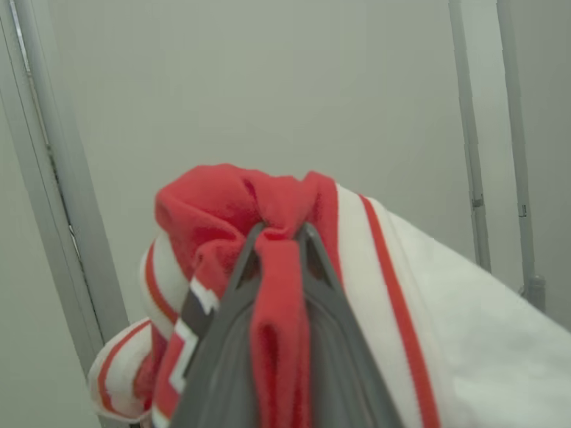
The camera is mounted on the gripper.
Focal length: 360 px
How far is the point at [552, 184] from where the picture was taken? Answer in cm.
~75.2 cm
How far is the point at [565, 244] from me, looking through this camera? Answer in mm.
~763 mm
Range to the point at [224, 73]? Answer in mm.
~550 mm
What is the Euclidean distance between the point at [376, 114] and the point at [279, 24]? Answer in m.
~0.271 m
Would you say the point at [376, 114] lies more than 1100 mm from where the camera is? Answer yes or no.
no
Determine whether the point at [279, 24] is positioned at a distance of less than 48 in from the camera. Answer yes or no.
yes
